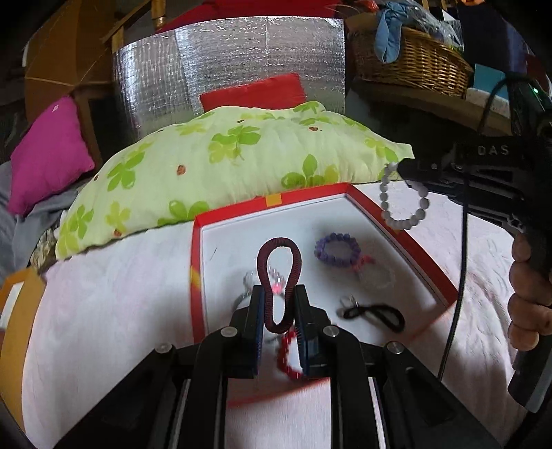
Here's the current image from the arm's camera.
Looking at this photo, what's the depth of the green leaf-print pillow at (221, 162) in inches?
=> 13.3 in
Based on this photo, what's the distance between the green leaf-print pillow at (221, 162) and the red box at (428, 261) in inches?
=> 13.6 in
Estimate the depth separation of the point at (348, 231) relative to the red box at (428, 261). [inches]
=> 3.3 in
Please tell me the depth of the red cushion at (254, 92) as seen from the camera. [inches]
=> 27.1 in
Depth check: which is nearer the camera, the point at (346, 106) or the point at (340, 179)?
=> the point at (340, 179)
